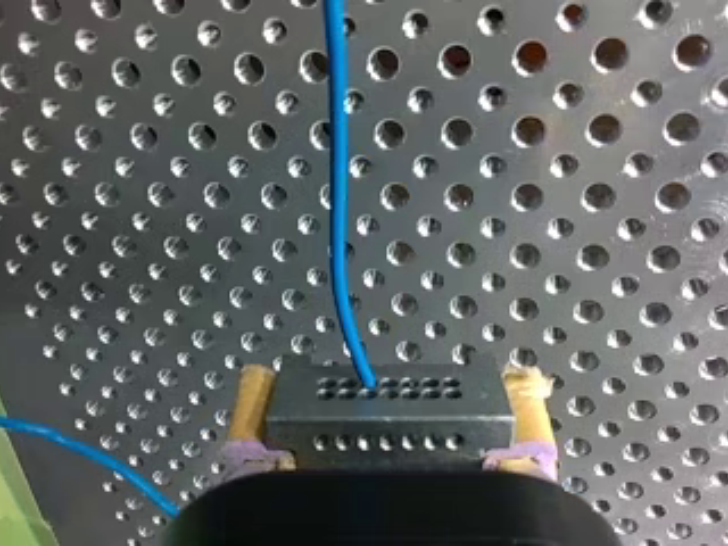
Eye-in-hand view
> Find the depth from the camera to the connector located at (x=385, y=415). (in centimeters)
Its depth is about 11.0 centimeters.
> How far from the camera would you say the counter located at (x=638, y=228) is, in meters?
Roughly 0.202 meters from the viewpoint.
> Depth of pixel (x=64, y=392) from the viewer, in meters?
Around 0.296 meters.
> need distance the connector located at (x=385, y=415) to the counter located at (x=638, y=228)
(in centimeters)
Roughly 12.6 centimeters in a straight line.
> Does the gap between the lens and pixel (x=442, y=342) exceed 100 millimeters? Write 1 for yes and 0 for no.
1
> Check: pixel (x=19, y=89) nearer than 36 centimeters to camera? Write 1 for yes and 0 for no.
1
